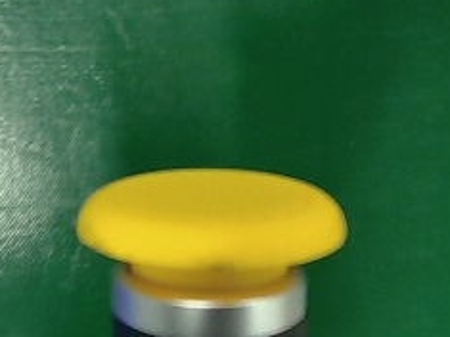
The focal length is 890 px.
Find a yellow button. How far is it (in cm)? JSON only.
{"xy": [203, 230], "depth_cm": 12.9}
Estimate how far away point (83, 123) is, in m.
0.249
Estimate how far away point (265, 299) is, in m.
0.126
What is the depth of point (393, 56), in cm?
24.6
